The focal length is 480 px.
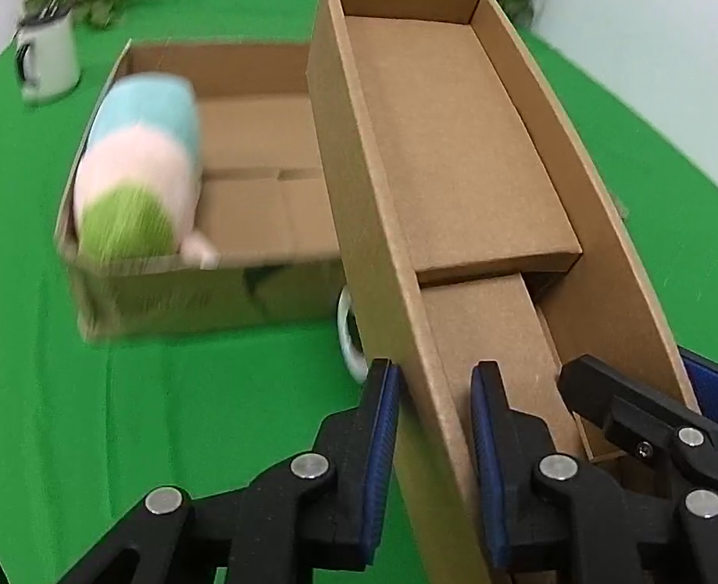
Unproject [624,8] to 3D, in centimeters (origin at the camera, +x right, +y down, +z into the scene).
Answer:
(52.5, -57.2, 72.6)

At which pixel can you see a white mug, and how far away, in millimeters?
[48,58], 490 millimeters

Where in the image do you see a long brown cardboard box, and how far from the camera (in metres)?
[470,191], 0.162 metres

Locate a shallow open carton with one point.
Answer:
(244, 183)

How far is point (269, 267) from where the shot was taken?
29.3 centimetres

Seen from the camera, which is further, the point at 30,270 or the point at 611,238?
the point at 30,270

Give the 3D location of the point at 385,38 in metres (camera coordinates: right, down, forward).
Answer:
(0.009, -0.114, 0.194)

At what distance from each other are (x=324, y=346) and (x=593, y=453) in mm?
221

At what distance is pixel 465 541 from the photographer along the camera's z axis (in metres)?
0.097

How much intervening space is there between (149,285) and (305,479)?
23.8cm

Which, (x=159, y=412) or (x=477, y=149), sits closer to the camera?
(x=477, y=149)

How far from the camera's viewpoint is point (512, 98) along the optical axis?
0.597 ft

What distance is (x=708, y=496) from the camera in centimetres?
5.8

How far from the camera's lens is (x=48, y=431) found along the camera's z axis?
0.846ft

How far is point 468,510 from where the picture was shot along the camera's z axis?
0.314 feet

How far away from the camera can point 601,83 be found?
847 mm

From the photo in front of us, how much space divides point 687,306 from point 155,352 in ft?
1.602

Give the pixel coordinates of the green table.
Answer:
[1, 410]

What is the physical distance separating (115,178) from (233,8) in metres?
0.786

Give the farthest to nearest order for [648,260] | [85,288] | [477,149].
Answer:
1. [648,260]
2. [85,288]
3. [477,149]

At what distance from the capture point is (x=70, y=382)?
28.4 cm
